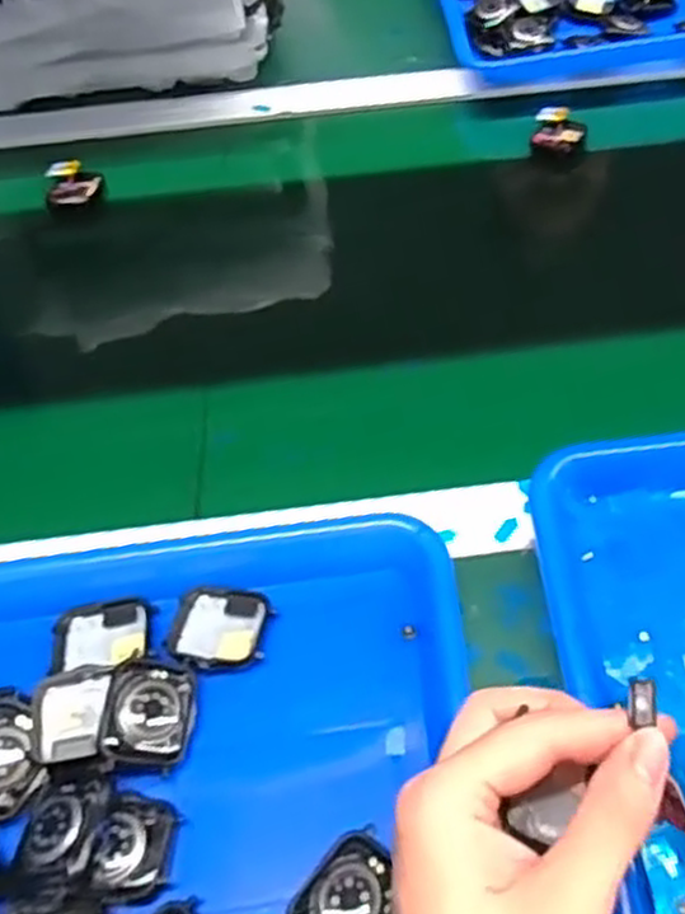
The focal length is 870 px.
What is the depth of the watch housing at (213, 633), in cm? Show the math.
Edge pixels: (172, 628), (265, 628)
True size ≈ 4.4 cm
Apparent size = 265 - 172 = 93 px
Distance = focal length * true size / apparent size = 870 * 4.4 / 93 = 41.2 cm
